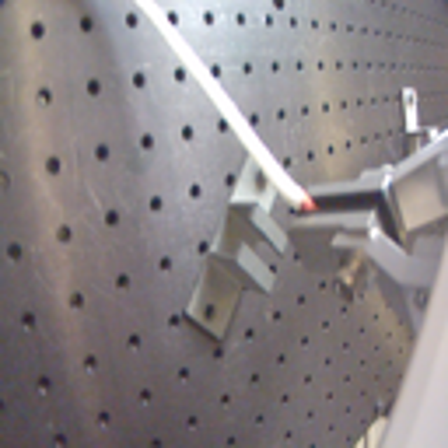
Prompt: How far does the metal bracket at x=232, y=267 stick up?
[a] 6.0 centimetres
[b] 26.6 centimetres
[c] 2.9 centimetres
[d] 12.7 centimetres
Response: c

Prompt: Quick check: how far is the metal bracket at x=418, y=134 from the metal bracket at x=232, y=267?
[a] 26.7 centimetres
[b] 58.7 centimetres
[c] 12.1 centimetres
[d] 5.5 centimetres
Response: a

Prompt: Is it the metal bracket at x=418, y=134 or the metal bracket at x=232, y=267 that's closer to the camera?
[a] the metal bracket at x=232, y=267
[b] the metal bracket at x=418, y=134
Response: a

